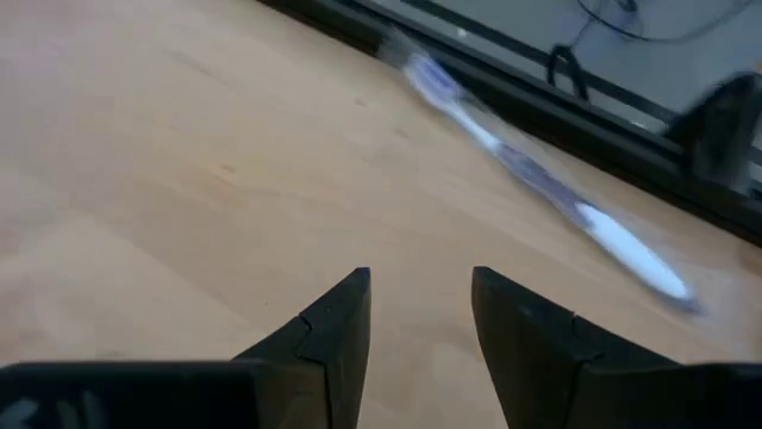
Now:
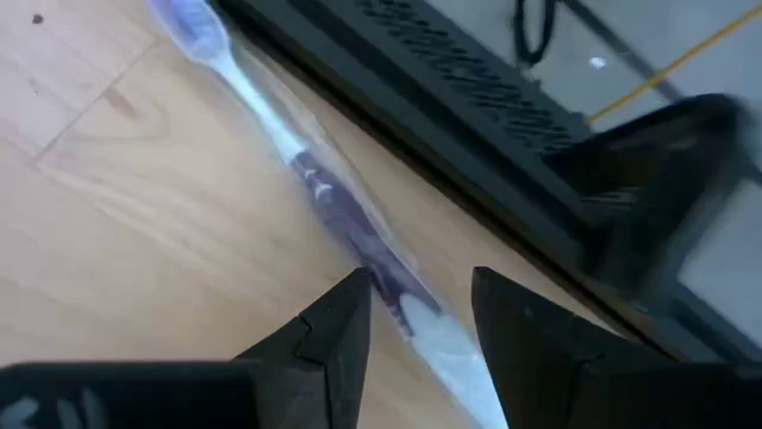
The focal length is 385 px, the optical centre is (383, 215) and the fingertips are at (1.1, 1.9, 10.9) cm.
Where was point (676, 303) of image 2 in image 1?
[756, 192]
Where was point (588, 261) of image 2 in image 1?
[684, 172]
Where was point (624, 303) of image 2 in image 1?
[725, 190]
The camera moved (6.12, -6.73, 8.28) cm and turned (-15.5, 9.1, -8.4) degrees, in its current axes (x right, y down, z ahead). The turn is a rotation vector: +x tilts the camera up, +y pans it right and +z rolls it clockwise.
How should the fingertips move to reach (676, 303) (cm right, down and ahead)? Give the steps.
Same point in image 1: (756, 192)
Lens distortion: small
With the camera's turn undone = (756, 192) rotated by (15.5, -9.1, 8.4) degrees = (669, 140)
Disparity in y = 140 - 303 = -163 px
Pixels from centre = 140 - 215 = -75 px
Depth = (focal length * move down - pixels from centre * move ahead) / disparity = (385 * (-6.73) - (-75) * 8.28) / (-163) = (-2591.05 - (-621)) / (-163) = -1970.05 / (-163) = 12.1 cm
Right of the camera: about 9.4 cm
Down from the camera: about 2.8 cm
Offset = (right, down, depth) - fingertips = (9.4, 2.8, 12.1) - (1.1, 1.9, 10.9) = (8.3, 0.9, 1.2) cm
Between the fingers? no
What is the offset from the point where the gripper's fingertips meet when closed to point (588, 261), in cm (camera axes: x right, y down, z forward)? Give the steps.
Same point in image 1: (684, 172)
Lens distortion: small
With the camera's turn undone = (684, 172) rotated by (15.5, -9.1, 8.4) degrees = (618, 111)
Disparity in y = 111 - 261 = -150 px
Pixels from centre = 111 - 215 = -104 px
Depth = (focal length * move down - pixels from centre * move ahead) / disparity = (385 * (-6.73) - (-104) * 8.28) / (-150) = (-2591.05 - (-861.12)) / (-150) = -1729.93 / (-150) = 11.5 cm
Right of the camera = (x - centre x) * depth / focal length = (588 - 383) * 11.5 / 385 = 6.1 cm
Down from the camera = (y - centre y) * depth / focal length = (261 - 215) * 11.5 / 385 = 1.4 cm
Offset = (right, down, depth) - fingertips = (6.1, 1.4, 11.5) - (1.1, 1.9, 10.9) = (5.0, -0.5, 0.6) cm
Between the fingers? no
